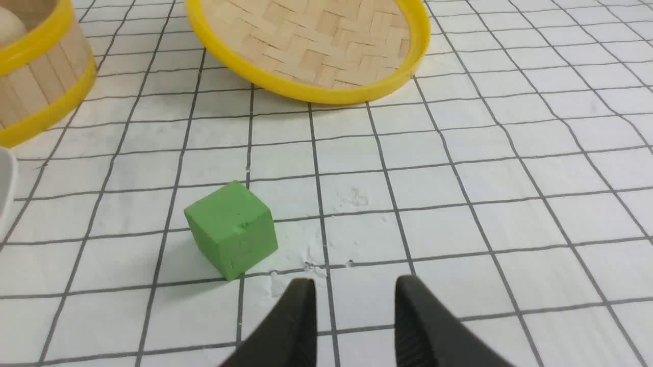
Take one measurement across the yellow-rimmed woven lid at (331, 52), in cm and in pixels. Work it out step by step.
Physical size ≈ 18.7 cm
Opposite edges: (211, 52), (425, 52)
Size in pixels = 425 - 211 = 214 px
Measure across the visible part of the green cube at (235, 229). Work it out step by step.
Physical size ≈ 4.7 cm
Opposite edges: (209, 194), (259, 262)
Size in pixels = √((259 - 209)² + (262 - 194)²) = 84 px
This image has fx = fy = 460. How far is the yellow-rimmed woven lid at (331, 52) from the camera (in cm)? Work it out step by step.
Depth = focal length × physical size / size in pixels = 460 × 18.7 / 214 = 40.2 cm
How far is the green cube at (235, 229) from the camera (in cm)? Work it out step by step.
Depth = focal length × physical size / size in pixels = 460 × 4.7 / 84 = 25.7 cm
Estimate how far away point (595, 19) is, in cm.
48.7
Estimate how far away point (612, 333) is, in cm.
22.9
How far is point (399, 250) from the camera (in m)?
0.270
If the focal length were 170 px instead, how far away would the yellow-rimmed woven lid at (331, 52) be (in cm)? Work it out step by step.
Depth = focal length × physical size / size in pixels = 170 × 18.7 / 214 = 14.9 cm
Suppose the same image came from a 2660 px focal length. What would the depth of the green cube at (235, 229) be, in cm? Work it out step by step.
Depth = focal length × physical size / size in pixels = 2660 × 4.7 / 84 = 148.8 cm
